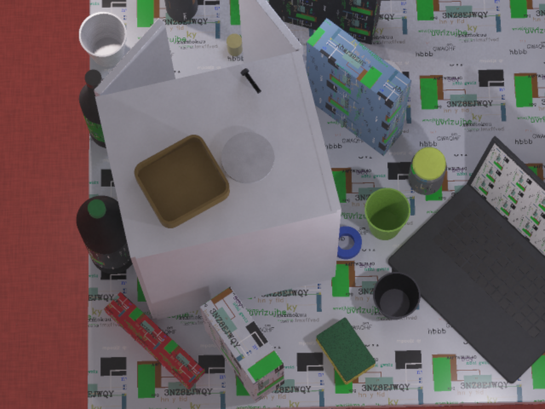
### Next: depth of the cup near (387, 213) minus depth of the coaster near (248, 158). (Unit: metres) No need to be exact. Answer in a sentence.
The cup near (387, 213) is farther from the camera than the coaster near (248, 158) by 0.5 m.

### the tray near (181, 181) further from lens than the spot at pixel (81, 139)
True or false?
false

### How long would a straight line from the spot at pixel (356, 14) to the cup near (387, 213) be? (Unit: metres) No need to be exact. Answer in a sentence.
distance from the spot at pixel (356, 14) to the cup near (387, 213) is roughly 0.4 m

### is the spot at pixel (152, 141) further away than 6 m from cam
True or false?
false

### What is the distance between the camera and the spot at pixel (83, 8)? (Unit: metres) No need to be exact. Answer in a sentence.
From the viewpoint of this photo, the spot at pixel (83, 8) is 4.4 m away.

### For the log: distance between the coaster near (248, 158) and the tray near (181, 181)? (Unit: metres) No need to be exact. Answer in a sentence.
The 3D distance between the coaster near (248, 158) and the tray near (181, 181) comes to 0.1 m.

### I'd like to know which is nearer the camera: the spot at pixel (84, 59) or the spot at pixel (356, 14). Answer in a sentence.
The nearer to the camera, of the spot at pixel (84, 59) and the spot at pixel (356, 14), is the spot at pixel (356, 14).

